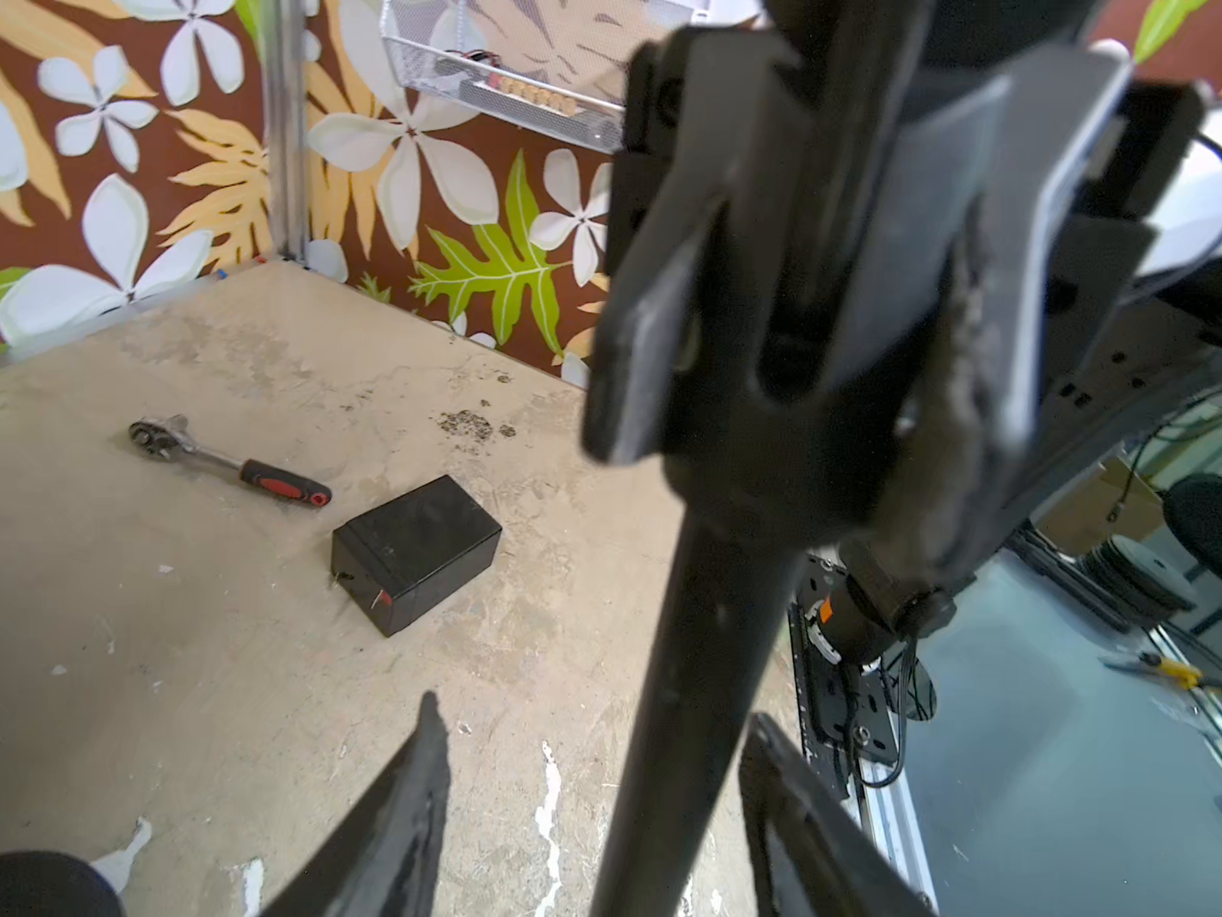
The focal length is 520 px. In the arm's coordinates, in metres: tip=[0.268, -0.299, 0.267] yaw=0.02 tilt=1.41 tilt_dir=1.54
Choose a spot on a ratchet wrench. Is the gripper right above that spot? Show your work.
Ratchet wrench: at (229, 465)
Where the gripper would land: (602, 745)
Error right in the picture ≈ -0.235 m
Error up in the picture ≈ 0.276 m
Picture right, in the arm's axes = (cos(yaw), sin(yaw)) = (cos(0.02), sin(0.02)) = (1.000, 0.020)
Picture up, in the arm's axes = (-sin(yaw), cos(yaw)) = (-0.020, 1.000)
Move = error right × picture right + error up × picture up = -0.235 × (1.000, 0.020) + 0.276 × (-0.020, 1.000) = (-0.241, 0.271) m
Goal = tip + move = (0.268, -0.299) + (-0.241, 0.271) = (0.027, -0.028) m
Distance to move = √((-0.241)² + 0.271²) = 0.363 m
Lined up (within 0.02 m)? 0.363 ≥ 0.02, so no
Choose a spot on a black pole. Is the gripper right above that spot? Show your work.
Black pole: at (692, 678)
Where the gripper would land: (602, 745)
Error right in the picture ≈ 0.003 m
Error up in the picture ≈ -0.007 m (as if seen from straight overhead; perspective puts the point's pixel above the landing spot)
Picture right, in the arm's axes = (cos(yaw), sin(yaw)) = (cos(0.02), sin(0.02)) = (1.000, 0.020)
Picture up, in the arm's axes = (-sin(yaw), cos(yaw)) = (-0.020, 1.000)
Move = error right × picture right + error up × picture up = 0.003 × (1.000, 0.020) + (-0.007) × (-0.020, 1.000) = (0.003, -0.007) m
Goal = tip + move = (0.268, -0.299) + (0.003, -0.007) = (0.271, -0.306) m
Distance to move = √(0.003² + (-0.007)²) = 0.008 m
Lined up (within 0.02 m)? 0.008 < 0.02, so yes
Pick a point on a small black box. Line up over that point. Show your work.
Small black box: at (416, 550)
Where the gripper would land: (602, 745)
Error right in the picture ≈ -0.074 m
Error up in the picture ≈ 0.209 m
Picture right, in the arm's axes = (cos(yaw), sin(yaw)) = (cos(0.02), sin(0.02)) = (1.000, 0.020)
Picture up, in the arm's axes = (-sin(yaw), cos(yaw)) = (-0.020, 1.000)
Move = error right × picture right + error up × picture up = -0.074 × (1.000, 0.020) + 0.209 × (-0.020, 1.000) = (-0.078, 0.208) m
Goal = tip + move = (0.268, -0.299) + (-0.078, 0.208) = (0.190, -0.091) m
Distance to move = √((-0.078)² + 0.208²) = 0.222 m
Already lined up (within 0.02 m)? 0.222 ≥ 0.02, so no
